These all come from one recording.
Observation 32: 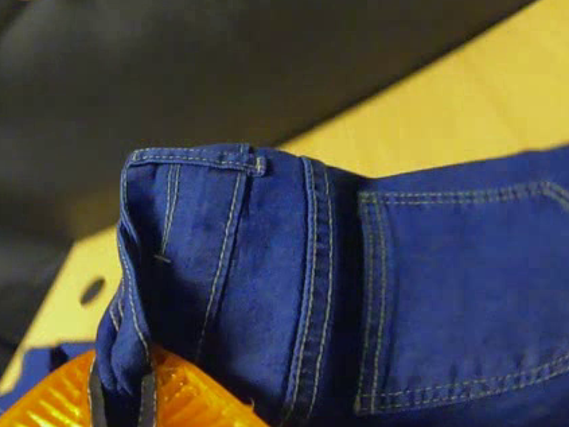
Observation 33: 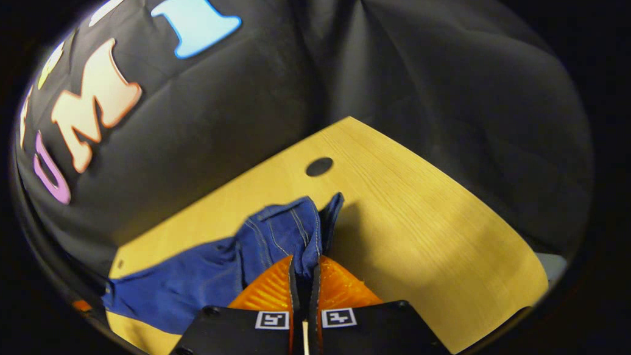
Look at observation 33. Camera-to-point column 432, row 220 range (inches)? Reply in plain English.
Along the camera's viewing axis, point column 432, row 220 is 7.6 in out.
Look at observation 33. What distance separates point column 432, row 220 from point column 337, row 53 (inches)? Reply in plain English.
Point column 337, row 53 lies at a distance from point column 432, row 220 of about 19.0 in.
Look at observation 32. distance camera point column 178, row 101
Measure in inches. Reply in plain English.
The range from the camera to point column 178, row 101 is 17.5 in.
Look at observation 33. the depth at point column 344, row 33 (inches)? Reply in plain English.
From the lens, point column 344, row 33 is about 14.9 in away.
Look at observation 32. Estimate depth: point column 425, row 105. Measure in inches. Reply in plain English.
The z-distance from the camera to point column 425, row 105 is 13.8 in.
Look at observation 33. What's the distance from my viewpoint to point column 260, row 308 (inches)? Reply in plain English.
The camera's distance to point column 260, row 308 comes out to 2.8 in.
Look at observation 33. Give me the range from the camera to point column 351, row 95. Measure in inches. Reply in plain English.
From where the picture was taken, point column 351, row 95 is about 19.4 in away.
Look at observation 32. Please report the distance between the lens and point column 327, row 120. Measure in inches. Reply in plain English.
Measured from the camera, point column 327, row 120 is 17.2 in away.
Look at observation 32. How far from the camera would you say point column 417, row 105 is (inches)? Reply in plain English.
The distance between the lens and point column 417, row 105 is 14.1 in.
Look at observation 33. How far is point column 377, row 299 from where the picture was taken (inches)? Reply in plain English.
The camera's distance to point column 377, row 299 comes out to 3.1 in.
